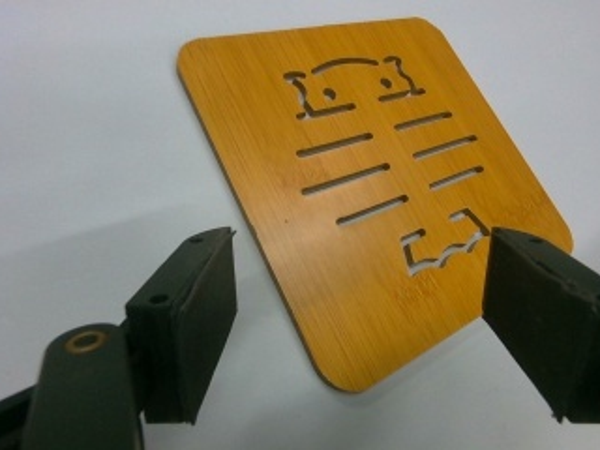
Prompt: Depth order question: does pixel (177, 374) come after pixel (17, 210) going away from the camera?
Response: No.

Prompt: depth from camera for pixel (355, 330)
Roughly is fine. Reply in plain English.
Response: Estimated at 0.13 metres.

Prompt: Estimate how far pixel (177, 374) lies from pixel (104, 195) in the physical scene. Roughly is fine. Reply in plain English.
Response: Roughly 0.08 metres in a straight line.

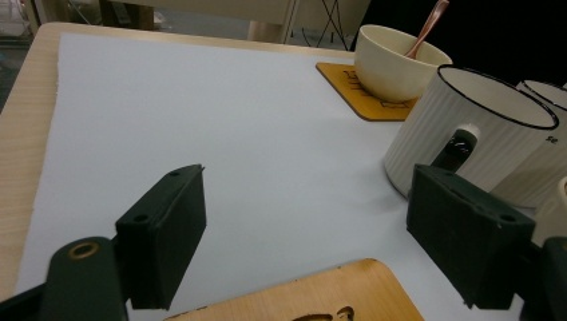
Prompt: Depth order question: does pixel (14, 250) come after pixel (284, 114) going away from the camera?
Response: No.

Prompt: depth from camera for pixel (257, 292)
Roughly is fine. Reply in plain English.
Response: Estimated at 0.15 metres.

Prompt: Estimate how far pixel (186, 82) lies from pixel (385, 135) in the physical scene. Roughly is fine. Reply in plain English.
Response: Roughly 0.22 metres in a straight line.

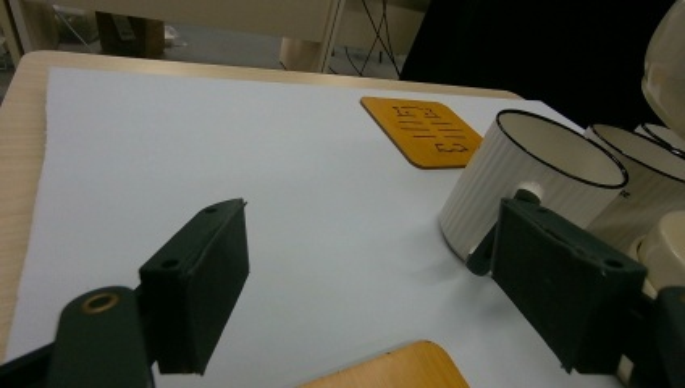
Prompt: Depth order question: does pixel (268, 75) come after pixel (525, 338) going away from the camera?
Response: Yes.

Prompt: depth from camera for pixel (377, 167)
Roughly is fine. Reply in plain English.
Response: Estimated at 0.33 metres.

Prompt: Estimate how far pixel (422, 327) lies from pixel (268, 75) in the physical scene. Roughly is fine. Reply in plain English.
Response: Roughly 0.38 metres in a straight line.

